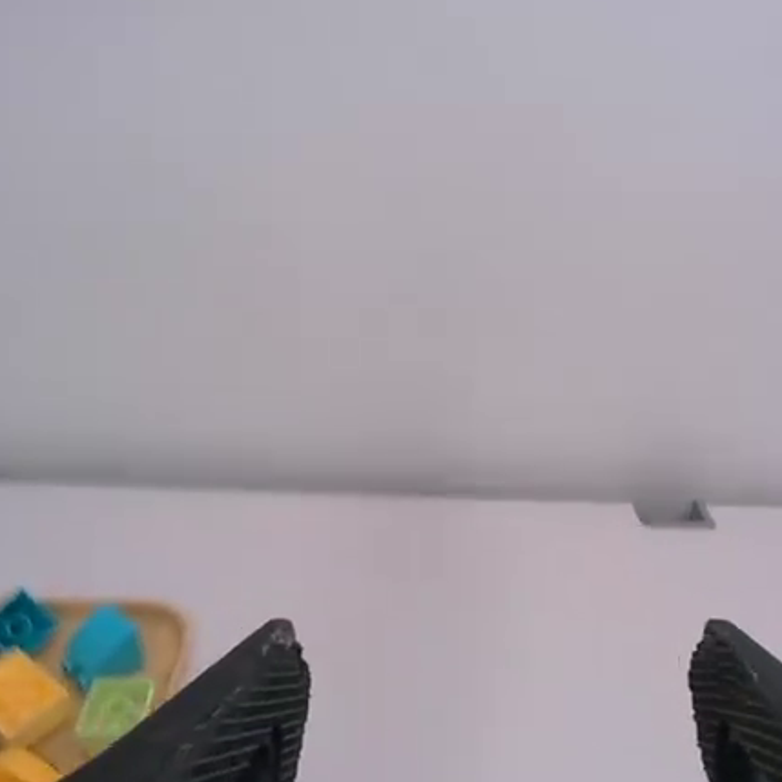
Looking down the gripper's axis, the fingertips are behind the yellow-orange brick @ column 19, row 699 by 19.4 cm.
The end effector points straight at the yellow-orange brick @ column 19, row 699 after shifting 24.9 cm to the left and 23.0 cm down.
